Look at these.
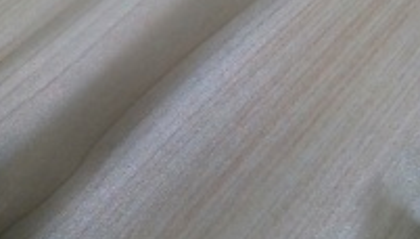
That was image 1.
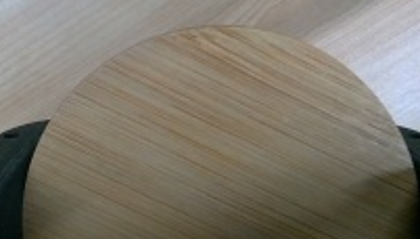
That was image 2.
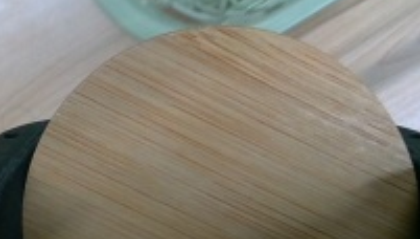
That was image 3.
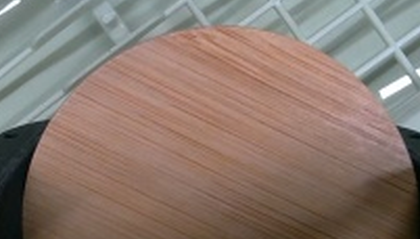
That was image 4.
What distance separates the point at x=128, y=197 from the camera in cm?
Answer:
approx. 7.4 cm
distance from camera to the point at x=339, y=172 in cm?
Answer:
approx. 7.7 cm
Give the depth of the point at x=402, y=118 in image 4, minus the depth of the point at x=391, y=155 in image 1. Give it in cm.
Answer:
12.8 cm
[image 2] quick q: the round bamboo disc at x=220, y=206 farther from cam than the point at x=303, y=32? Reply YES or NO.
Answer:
NO
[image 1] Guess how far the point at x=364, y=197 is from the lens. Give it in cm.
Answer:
approx. 10.0 cm
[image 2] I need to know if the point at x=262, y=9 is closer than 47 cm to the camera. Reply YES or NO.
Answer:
YES
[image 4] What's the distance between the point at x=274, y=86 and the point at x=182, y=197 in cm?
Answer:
approx. 2.3 cm
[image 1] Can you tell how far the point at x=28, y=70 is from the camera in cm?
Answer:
approx. 10.7 cm
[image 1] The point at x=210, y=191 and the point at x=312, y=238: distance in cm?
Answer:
approx. 2.3 cm
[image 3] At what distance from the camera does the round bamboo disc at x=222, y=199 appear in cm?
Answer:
approx. 7.6 cm
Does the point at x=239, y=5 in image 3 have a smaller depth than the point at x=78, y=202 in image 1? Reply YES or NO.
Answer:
NO
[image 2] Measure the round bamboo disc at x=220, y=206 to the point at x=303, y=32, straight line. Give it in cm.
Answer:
approx. 19.6 cm
